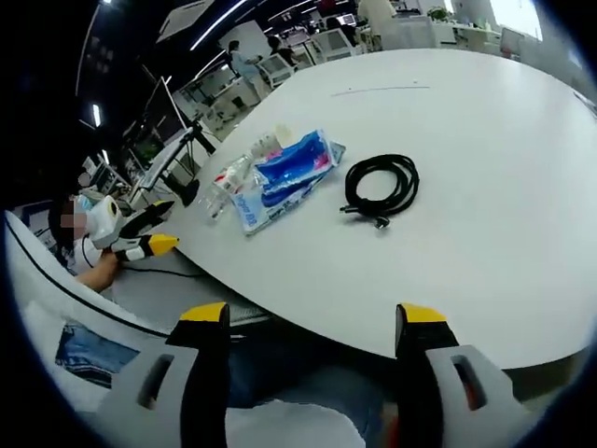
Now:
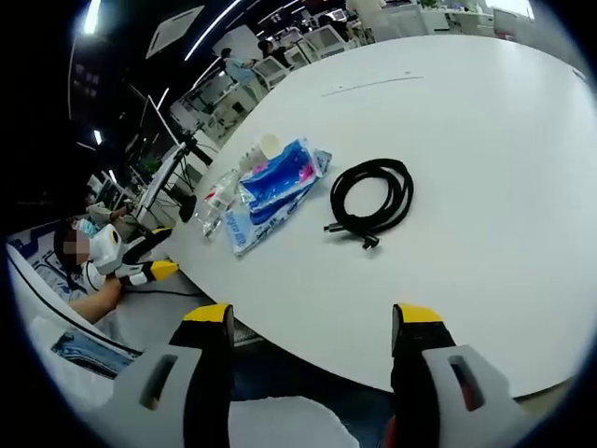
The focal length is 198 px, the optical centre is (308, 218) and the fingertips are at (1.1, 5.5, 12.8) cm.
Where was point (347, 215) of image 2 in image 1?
[360, 199]
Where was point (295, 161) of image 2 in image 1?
[311, 151]
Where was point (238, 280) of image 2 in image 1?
[246, 259]
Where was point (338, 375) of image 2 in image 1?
[344, 344]
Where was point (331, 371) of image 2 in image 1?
[339, 341]
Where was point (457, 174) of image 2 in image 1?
[456, 173]
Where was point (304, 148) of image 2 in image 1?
[322, 139]
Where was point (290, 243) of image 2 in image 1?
[303, 223]
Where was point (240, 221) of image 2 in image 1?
[250, 203]
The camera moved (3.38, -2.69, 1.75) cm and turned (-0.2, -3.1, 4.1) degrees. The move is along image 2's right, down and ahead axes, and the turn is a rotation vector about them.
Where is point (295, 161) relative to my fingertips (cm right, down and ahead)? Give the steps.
In image 1: (311, 151)
Lens distortion: small
Corrected for the turn = (311, 151) rotated by (0.2, 3.1, -4.1) degrees = (317, 150)
Disparity in x = 317 − 295 = 22 px
Pixels from centre = 317 − 308 = 9 px
Depth = (focal length × move right − pixels from centre × move ahead) ÷ disparity = (198 × 3.38 − 9 × 1.75) ÷ 22 = (669.24 − 15.75) ÷ 22 = 653.49 ÷ 22 = 29.7 cm
Right of the camera ≈ -2.1 cm
Down from the camera ≈ -8.7 cm
Offset = (right, down, depth) − fingertips = (-2.1, -8.7, 29.7) − (1.1, 5.5, 12.8) = (-3.2, -14.2, 16.9) cm
If I closed now, would that point be between the fingertips? no
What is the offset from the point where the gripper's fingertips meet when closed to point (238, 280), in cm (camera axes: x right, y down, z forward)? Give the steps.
In image 1: (246, 259)
Lens distortion: too large to triangulate
Estimated depth ≈ 28.4 cm
Right of the camera ≈ -11.0 cm
Down from the camera ≈ 9.7 cm
Offset = (right, down, depth) − fingertips = (-11.0, 9.7, 28.4) − (1.1, 5.5, 12.8) = (-12.1, 4.2, 15.6) cm
If I closed now, would that point be between the fingertips? no
